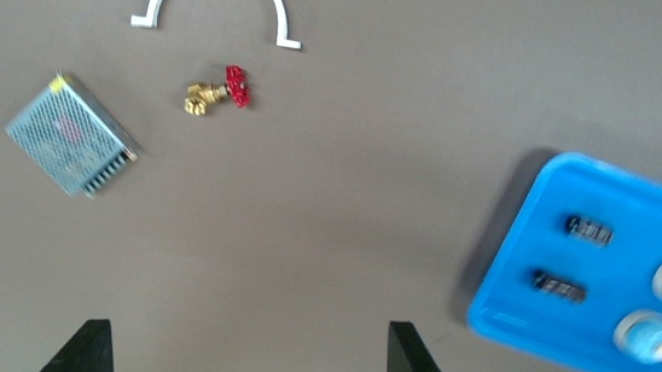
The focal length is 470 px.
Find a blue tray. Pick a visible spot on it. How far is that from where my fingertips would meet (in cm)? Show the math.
Where the fingertips would meet: pixel (249, 346), depth ≈ 16.4 cm
Blue tray: pixel (578, 261), depth ≈ 62.4 cm
Ahead = object depth − fingertip depth = 62.4 − 16.4 = 46.0 cm
Right of the fingertips ≈ 41.2 cm
Down from the fingertips ≈ 6.1 cm
Total distance = √(ahead² + right² + down²) = √(46.0² + 41.2² + 6.1²) = 62.1 cm
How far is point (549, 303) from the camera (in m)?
0.638
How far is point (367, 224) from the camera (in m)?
0.619
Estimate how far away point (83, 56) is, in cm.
57.5
